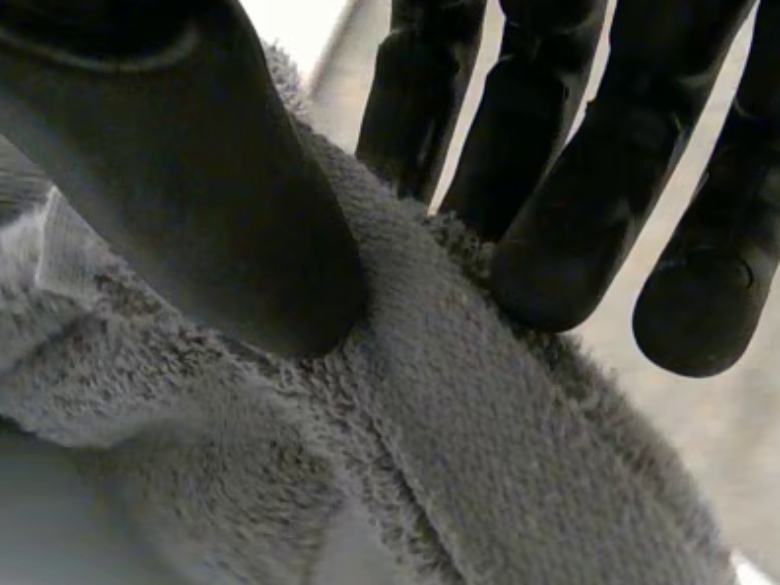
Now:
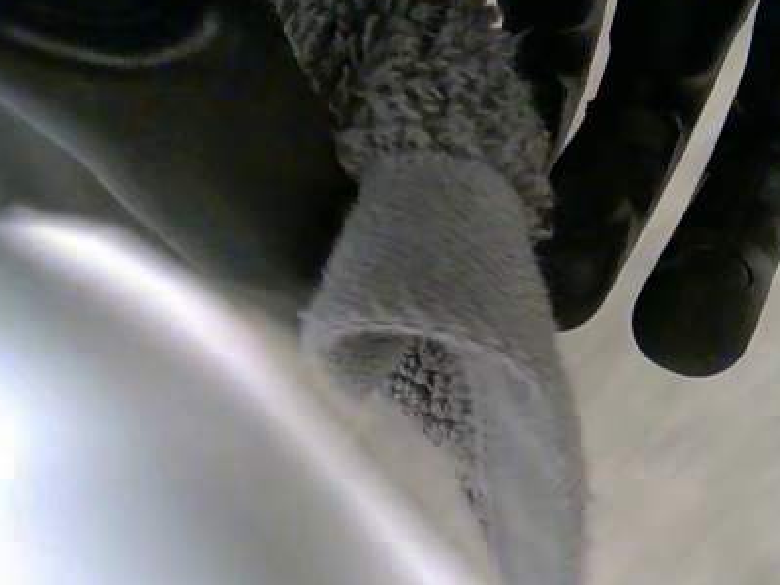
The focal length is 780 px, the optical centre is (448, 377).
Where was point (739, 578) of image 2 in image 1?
out of view
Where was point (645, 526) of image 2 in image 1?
out of view
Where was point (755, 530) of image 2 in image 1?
out of view
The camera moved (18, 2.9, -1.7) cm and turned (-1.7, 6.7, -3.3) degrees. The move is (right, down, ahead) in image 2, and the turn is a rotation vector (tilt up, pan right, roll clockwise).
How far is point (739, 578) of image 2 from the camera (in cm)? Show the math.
Same point in image 1: out of view, so can't triangulate
Depth: about 50.4 cm
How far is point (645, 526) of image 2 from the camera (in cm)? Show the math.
Same point in image 1: out of view, so can't triangulate
Depth: about 53.6 cm
